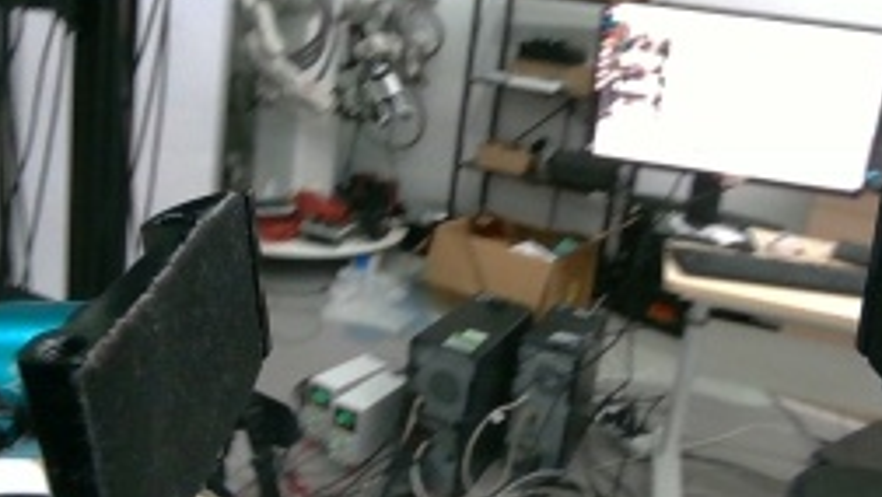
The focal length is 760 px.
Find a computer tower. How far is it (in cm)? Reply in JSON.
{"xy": [551, 379], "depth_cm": 184.4}
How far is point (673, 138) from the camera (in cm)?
173.9
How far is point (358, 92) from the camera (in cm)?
323.5
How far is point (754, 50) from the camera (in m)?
1.68
